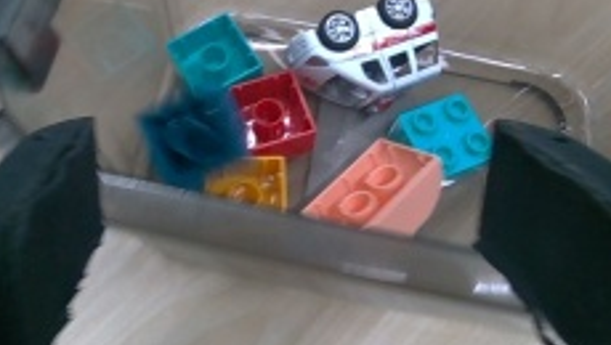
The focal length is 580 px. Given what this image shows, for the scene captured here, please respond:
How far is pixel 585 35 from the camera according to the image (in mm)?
305

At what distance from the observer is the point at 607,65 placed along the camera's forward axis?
300 mm

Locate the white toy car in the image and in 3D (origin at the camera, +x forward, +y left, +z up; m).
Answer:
(367, 54), at (0.236, -0.025, 0.048)

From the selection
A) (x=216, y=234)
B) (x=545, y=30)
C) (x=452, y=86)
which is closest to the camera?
(x=216, y=234)

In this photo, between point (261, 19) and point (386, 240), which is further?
point (261, 19)

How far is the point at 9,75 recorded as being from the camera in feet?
0.420

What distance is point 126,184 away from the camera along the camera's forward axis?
0.115 meters

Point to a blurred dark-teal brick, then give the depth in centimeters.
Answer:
(192,139), 22.9 centimeters

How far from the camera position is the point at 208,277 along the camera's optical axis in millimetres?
239

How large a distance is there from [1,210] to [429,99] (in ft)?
0.771

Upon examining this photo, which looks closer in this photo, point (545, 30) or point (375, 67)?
point (375, 67)

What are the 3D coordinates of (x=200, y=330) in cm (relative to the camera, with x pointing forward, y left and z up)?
(23.2, 4.2, -6.3)

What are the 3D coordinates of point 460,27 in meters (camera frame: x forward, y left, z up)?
(0.298, -0.078, 0.074)

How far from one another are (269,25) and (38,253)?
0.230m

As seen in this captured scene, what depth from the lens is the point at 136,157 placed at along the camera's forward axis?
0.756 feet

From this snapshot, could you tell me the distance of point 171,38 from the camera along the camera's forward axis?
25.9 centimetres

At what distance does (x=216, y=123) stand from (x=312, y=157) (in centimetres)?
4.9

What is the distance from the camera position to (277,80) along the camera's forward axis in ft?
0.805

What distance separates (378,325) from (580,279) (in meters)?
0.167
